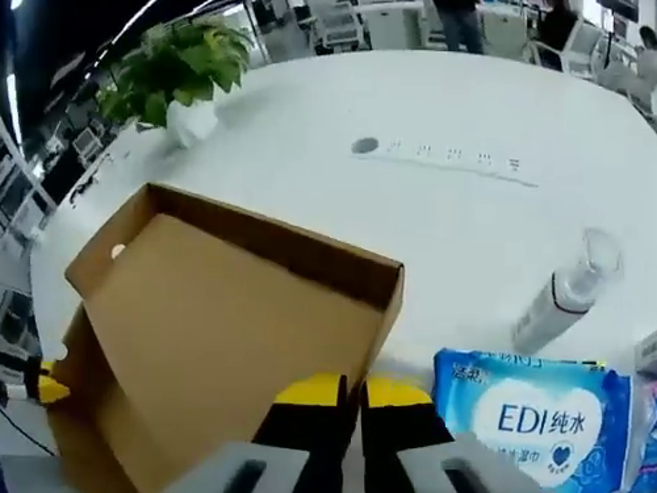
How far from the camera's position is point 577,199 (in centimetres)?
23.5

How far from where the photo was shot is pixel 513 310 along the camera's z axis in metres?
0.19

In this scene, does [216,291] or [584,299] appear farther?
[216,291]

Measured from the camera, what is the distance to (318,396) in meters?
0.09

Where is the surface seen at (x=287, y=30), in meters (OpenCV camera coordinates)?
(-0.824, -3.809, 3.769)

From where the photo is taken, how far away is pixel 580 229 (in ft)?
0.70

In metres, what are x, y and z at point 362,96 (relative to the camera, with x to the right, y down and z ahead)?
(0.063, -0.306, 0.503)

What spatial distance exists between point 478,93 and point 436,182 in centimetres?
30.8

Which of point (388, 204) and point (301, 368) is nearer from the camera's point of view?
point (301, 368)

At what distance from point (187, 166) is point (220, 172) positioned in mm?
135

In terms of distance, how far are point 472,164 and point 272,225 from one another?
275 millimetres

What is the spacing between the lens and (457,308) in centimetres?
21.2

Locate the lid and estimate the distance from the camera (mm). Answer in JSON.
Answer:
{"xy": [233, 325], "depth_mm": 164}

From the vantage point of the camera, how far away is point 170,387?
142mm

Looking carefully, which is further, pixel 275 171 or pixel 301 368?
pixel 275 171

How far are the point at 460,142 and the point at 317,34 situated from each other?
3.22 meters

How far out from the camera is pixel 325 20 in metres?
2.35

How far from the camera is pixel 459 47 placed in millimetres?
1818
